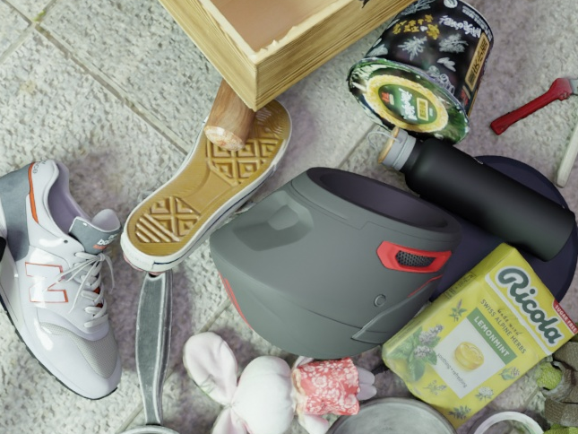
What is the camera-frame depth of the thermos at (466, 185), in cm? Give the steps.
Edge pixels: (385, 141), (567, 241)
Actual span parallel to the image plane ≈ 21.7 cm
Span in pixels = √((567 - 385)² + (241 - 141)²) = 208 px
Focal length ≈ 820 px
Depth = focal length × actual span / span in pixels = 820 × 21.7 / 208 = 85.5 cm
